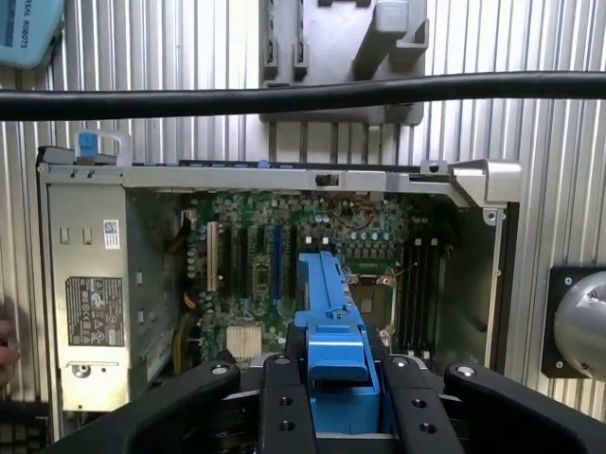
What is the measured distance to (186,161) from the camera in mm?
471

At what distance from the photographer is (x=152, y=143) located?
475 mm

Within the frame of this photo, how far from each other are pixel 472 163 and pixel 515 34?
248 millimetres

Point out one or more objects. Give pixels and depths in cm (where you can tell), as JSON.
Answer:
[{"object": "black cable", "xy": [283, 97]}, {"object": "motherboard", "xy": [283, 254], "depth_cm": 47.7}]

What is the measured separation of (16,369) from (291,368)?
1.941ft

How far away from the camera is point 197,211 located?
46.7 cm

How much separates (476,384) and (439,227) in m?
0.398

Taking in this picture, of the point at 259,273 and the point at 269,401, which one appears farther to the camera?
the point at 259,273

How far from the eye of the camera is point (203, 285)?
47.6 cm

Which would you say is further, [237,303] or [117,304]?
[237,303]

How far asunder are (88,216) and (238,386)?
11.05 inches

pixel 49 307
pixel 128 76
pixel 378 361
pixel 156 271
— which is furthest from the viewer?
pixel 128 76

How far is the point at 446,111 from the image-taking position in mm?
476

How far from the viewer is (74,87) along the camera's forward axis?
1.534 ft

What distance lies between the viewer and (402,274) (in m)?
0.483

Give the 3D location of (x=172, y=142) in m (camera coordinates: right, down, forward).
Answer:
(-0.166, -0.114, 0.475)

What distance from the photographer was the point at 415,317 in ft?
1.604

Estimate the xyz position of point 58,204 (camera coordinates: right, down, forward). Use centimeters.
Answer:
(-21.1, -2.3, 31.8)
